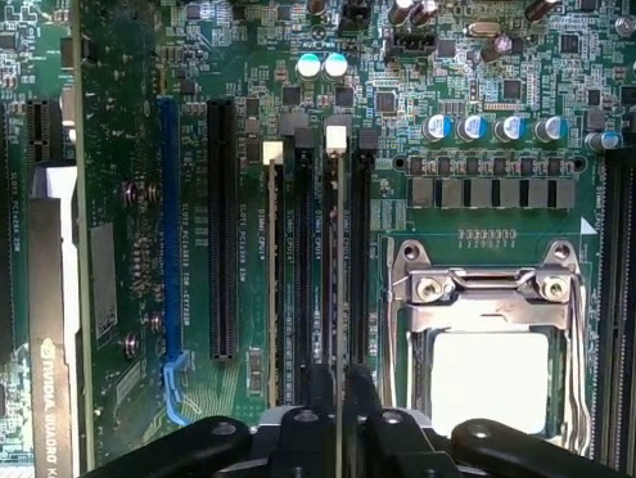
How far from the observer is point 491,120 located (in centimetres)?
18.3

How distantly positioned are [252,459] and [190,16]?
5.70 inches

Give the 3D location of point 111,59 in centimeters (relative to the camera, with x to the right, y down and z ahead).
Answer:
(-5.1, -4.4, 12.1)

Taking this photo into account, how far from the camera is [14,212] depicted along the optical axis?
174 millimetres

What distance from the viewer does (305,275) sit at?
18.0 centimetres

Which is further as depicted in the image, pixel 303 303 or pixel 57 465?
pixel 303 303

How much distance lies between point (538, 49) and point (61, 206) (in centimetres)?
16.6

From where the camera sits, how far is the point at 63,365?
0.112m

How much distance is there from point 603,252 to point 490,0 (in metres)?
0.101

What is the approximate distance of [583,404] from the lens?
0.192 metres

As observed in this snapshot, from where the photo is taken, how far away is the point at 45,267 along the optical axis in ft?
0.360

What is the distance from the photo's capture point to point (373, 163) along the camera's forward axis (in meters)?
0.174

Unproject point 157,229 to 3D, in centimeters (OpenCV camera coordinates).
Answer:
(-5.2, -0.3, 16.2)

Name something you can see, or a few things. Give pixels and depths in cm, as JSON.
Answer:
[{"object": "motherboard", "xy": [506, 80], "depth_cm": 18.1}]

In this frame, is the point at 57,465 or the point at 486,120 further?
the point at 486,120

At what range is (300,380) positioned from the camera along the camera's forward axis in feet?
0.603

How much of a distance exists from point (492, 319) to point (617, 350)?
52mm

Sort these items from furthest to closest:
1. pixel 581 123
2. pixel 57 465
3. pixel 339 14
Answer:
pixel 581 123 > pixel 339 14 > pixel 57 465
